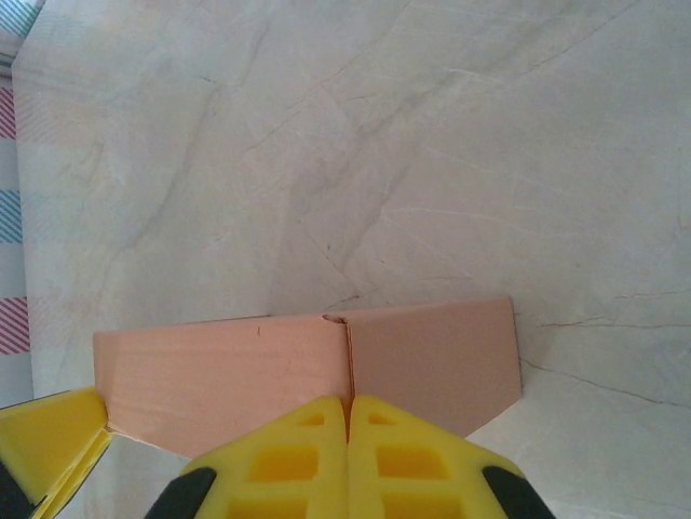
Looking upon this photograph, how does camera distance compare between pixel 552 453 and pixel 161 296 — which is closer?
pixel 552 453

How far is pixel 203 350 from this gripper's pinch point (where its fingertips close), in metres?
0.06

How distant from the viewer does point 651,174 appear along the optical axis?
5.42 inches

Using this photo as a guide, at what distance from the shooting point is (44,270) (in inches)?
22.33

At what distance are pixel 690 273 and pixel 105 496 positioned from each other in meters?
0.53

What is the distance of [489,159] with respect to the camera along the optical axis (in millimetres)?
172

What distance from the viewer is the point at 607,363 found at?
0.15m

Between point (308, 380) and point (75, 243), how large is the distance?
1.623 feet

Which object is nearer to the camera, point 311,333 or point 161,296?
point 311,333

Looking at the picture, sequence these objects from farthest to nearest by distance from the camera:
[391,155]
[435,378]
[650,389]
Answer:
[391,155]
[650,389]
[435,378]

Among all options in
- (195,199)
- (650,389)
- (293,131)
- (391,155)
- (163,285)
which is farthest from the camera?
(163,285)

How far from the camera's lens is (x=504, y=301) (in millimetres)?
162

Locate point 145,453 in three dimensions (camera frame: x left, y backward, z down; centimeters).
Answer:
(17.5, -37.8, 17.3)

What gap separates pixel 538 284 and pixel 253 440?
129 millimetres

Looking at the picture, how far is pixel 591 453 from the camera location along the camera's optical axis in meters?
0.15

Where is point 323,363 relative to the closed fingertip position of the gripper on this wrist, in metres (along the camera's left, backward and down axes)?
(0.005, -0.001, -0.012)

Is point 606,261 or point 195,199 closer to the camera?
point 606,261

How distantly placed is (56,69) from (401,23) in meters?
0.51

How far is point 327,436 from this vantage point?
0.07 meters

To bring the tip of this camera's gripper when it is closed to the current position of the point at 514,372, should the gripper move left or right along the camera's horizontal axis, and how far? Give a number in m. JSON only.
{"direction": "right", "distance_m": 0.065}

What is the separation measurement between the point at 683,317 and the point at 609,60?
89 millimetres

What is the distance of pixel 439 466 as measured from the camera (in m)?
0.07

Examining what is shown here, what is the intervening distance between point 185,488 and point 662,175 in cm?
15.9

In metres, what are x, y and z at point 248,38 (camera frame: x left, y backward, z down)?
(0.059, -0.273, -0.144)

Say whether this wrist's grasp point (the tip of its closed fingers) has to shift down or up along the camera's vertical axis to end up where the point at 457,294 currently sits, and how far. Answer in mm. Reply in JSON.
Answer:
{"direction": "up", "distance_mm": 21}

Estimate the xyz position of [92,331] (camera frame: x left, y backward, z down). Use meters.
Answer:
(0.271, -0.460, 0.077)

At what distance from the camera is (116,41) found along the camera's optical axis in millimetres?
404
